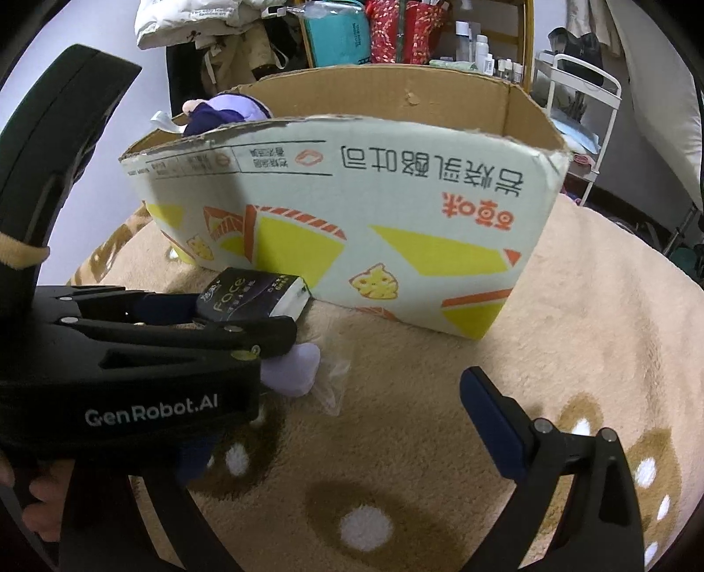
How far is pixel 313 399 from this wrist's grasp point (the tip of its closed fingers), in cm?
2.9

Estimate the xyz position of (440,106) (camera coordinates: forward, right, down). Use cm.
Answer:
(16.0, 6.6, -13.8)

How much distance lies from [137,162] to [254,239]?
9.5 cm

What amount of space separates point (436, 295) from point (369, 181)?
2.40 inches

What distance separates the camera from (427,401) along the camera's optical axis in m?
0.13

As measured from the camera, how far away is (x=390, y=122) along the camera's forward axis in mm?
63

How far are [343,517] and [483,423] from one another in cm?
8.2

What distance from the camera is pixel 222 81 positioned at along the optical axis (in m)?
0.63

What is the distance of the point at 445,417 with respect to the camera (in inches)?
4.77

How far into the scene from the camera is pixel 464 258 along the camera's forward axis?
94 mm

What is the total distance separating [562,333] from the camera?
13.3 cm

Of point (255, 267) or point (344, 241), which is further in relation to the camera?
point (255, 267)

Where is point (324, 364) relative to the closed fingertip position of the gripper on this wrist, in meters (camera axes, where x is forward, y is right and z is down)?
(0.013, -0.016, 0.003)

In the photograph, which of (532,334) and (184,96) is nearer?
(532,334)

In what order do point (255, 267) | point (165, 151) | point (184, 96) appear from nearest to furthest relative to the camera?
point (165, 151), point (255, 267), point (184, 96)

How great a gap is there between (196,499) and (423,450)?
131mm

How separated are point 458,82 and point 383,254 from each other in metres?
0.15

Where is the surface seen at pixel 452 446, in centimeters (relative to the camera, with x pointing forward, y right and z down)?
(11.2, 5.0, 7.6)

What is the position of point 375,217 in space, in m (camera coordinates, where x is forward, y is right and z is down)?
(0.095, 0.009, -0.027)

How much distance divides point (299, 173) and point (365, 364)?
3.92 inches

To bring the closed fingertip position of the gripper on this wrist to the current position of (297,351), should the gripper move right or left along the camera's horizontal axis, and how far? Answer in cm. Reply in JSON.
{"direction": "left", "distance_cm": 2.9}

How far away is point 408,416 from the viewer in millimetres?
124

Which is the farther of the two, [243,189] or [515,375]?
[515,375]

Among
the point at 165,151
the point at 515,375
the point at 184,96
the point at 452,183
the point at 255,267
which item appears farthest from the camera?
the point at 184,96

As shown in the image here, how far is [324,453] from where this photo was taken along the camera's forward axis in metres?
0.12

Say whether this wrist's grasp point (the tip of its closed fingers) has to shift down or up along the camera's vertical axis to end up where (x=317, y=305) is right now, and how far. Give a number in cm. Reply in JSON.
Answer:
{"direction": "up", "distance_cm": 2.8}

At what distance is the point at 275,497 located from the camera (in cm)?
10.5
